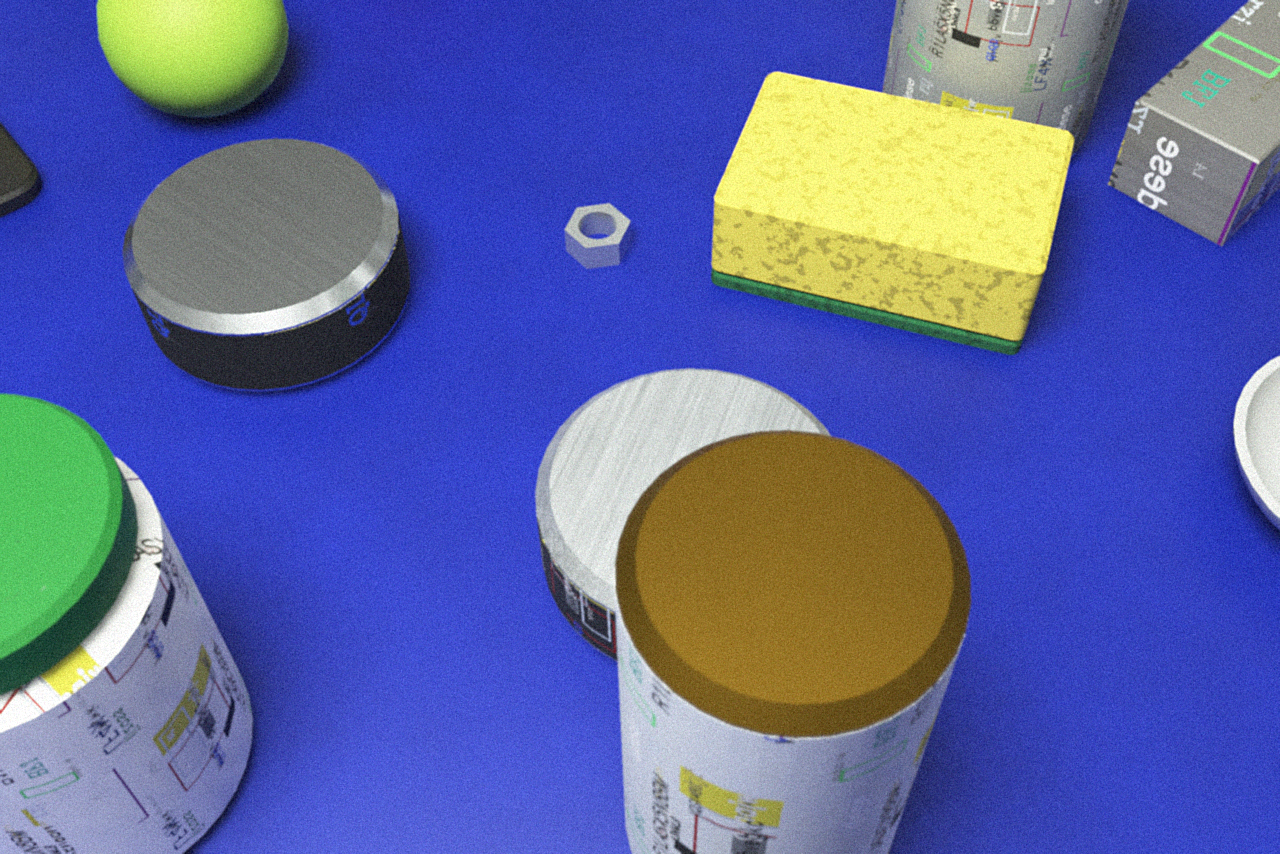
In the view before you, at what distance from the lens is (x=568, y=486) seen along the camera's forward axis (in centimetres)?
37.6

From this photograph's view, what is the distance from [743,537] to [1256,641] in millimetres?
197

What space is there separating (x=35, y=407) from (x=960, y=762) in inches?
9.38

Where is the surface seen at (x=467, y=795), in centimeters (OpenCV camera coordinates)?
(-4.4, 9.4, 36.0)

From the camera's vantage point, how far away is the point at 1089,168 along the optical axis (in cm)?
49.9

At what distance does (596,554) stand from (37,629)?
0.14m

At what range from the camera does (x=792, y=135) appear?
452 millimetres

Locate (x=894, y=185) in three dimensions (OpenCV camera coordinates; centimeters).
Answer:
(7.9, -7.5, 43.8)

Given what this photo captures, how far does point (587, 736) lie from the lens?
14.56 inches

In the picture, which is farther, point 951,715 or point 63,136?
point 63,136

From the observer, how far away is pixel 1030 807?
35.7 centimetres

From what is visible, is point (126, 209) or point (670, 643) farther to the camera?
point (126, 209)

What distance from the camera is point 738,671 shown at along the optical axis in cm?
24.5

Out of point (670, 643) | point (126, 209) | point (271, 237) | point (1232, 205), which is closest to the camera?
point (670, 643)

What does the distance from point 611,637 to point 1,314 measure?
0.788 feet

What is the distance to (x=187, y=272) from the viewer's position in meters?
0.42

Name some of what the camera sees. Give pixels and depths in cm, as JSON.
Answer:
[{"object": "nut", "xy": [597, 224], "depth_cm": 47.9}]

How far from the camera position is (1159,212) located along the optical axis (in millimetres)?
485
